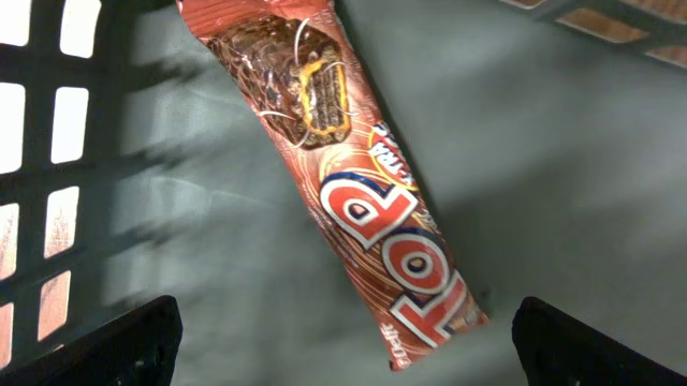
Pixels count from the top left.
how far away is point (33, 225) from the camera in this shot

About 4.5in

Point (655, 302) and point (126, 139): which is further from the camera?

Point (655, 302)

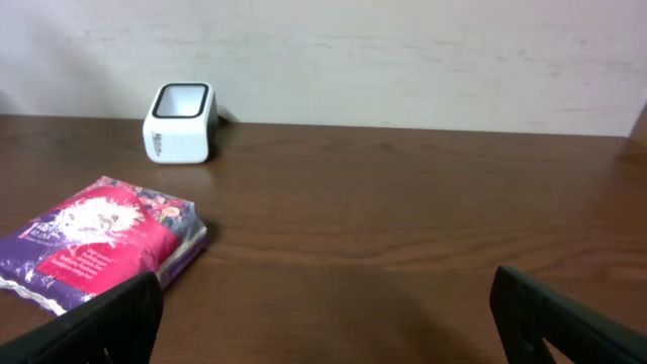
how far away is point (334, 320) from the camera in this shot

About 10.5in

Point (259, 289) and point (50, 33): which is further from the camera?

Point (50, 33)

